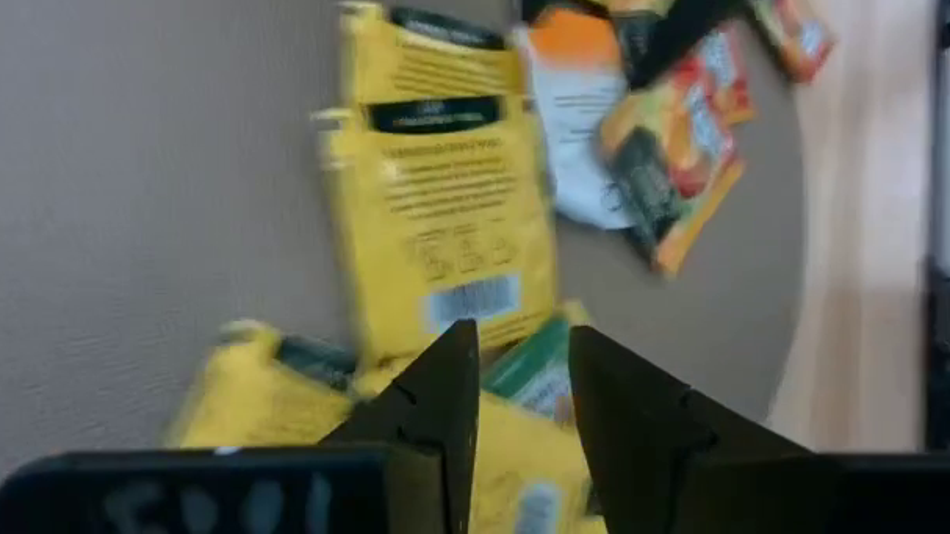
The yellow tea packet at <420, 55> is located 9.4 centimeters from the end effector's fingertips.
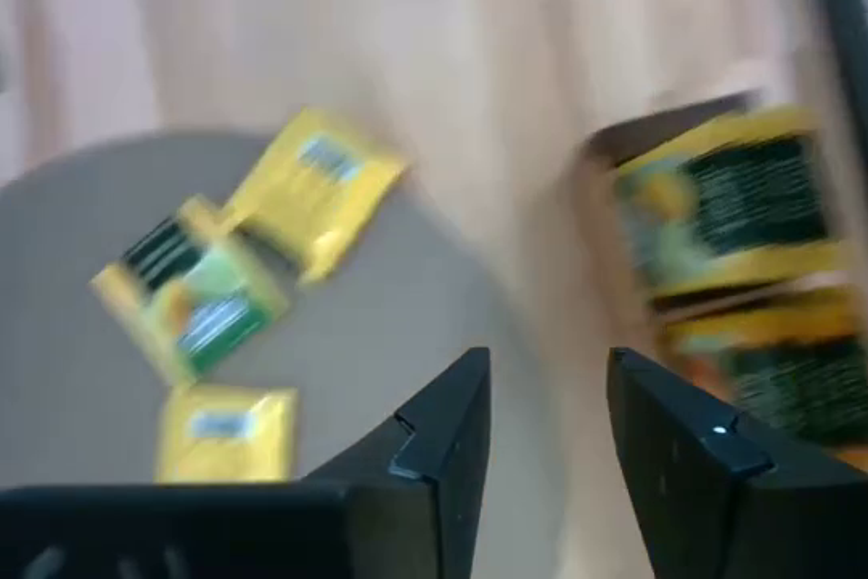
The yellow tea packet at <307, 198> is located 20.5 centimeters from the end effector's fingertips.
